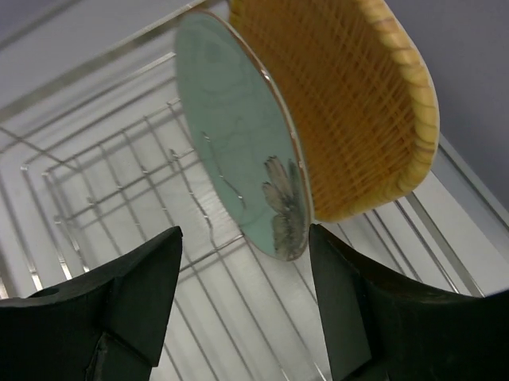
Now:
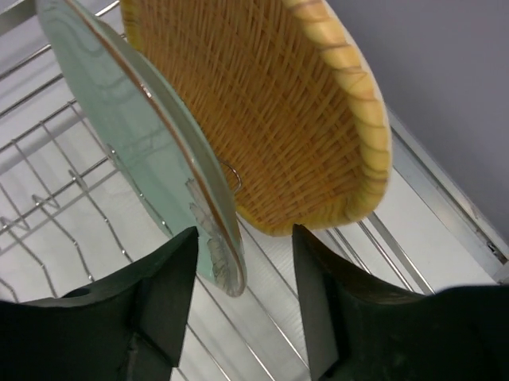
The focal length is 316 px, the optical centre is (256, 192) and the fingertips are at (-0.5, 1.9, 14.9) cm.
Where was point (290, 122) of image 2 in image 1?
[356, 118]
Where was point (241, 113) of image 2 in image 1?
[313, 115]
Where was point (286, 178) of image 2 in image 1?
[347, 167]
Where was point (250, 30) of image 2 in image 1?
[333, 45]
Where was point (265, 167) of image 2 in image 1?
[328, 160]
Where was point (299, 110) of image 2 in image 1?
[365, 106]
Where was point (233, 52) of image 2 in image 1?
[315, 64]
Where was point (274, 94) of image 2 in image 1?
[345, 96]
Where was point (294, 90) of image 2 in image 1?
[363, 90]
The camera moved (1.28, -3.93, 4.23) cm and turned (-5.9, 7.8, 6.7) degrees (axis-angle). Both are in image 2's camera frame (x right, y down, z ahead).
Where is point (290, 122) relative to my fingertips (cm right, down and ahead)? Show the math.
Same point in image 1: (356, 118)
Lens distortion: small
Without the rotation = (356, 118) rotated by (5.9, -7.8, -6.7) degrees = (302, 77)
Shift in y = 77 - 122 = -45 px
Pixels from centre = 77 - 192 = -115 px
Depth = (focal length * move down - pixels from centre * move ahead) / shift = (316 * (-3.93) - (-115) * 4.23) / (-45) = (-1241.88 - (-486.45)) / (-45) = -755.43 / (-45) = 16.8 cm
Right of the camera = (x - centre x) * depth / focal length = (290 - 256) * 16.8 / 316 = 1.8 cm
Down from the camera = (y - centre y) * depth / focal length = (122 - 192) * 16.8 / 316 = -3.7 cm
Offset = (right, down, depth) - fingertips = (1.8, -3.7, 16.8) - (-0.5, 1.9, 14.9) = (2.3, -5.6, 1.9) cm
Between the fingers? no
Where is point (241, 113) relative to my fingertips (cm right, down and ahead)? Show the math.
Same point in image 1: (313, 115)
Lens distortion: small
Without the rotation = (313, 115) rotated by (5.9, -7.8, -6.7) degrees = (259, 77)
Shift in y = 77 - 113 = -36 px
Pixels from centre = 77 - 192 = -115 px
Depth = (focal length * move down - pixels from centre * move ahead) / shift = (316 * (-3.93) - (-115) * 4.23) / (-36) = (-1241.88 - (-486.45)) / (-36) = -755.43 / (-36) = 21.0 cm
Right of the camera = (x - centre x) * depth / focal length = (241 - 256) * 21.0 / 316 = -1.0 cm
Down from the camera = (y - centre y) * depth / focal length = (113 - 192) * 21.0 / 316 = -5.2 cm
Offset = (right, down, depth) - fingertips = (-1.0, -5.2, 21.0) - (-0.5, 1.9, 14.9) = (-0.5, -7.1, 6.1) cm
Between the fingers? no
